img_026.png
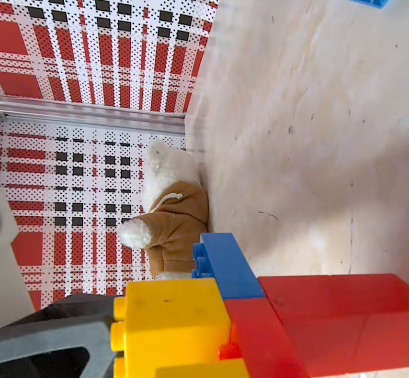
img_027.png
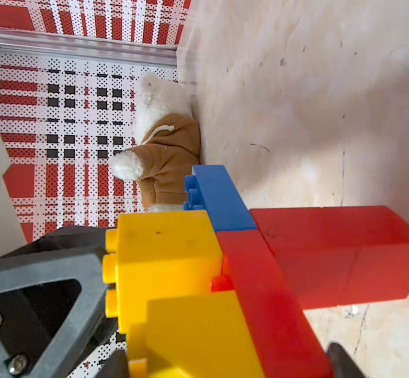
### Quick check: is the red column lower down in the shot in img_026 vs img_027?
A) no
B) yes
B

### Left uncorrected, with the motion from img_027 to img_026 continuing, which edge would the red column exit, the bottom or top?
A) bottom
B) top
A

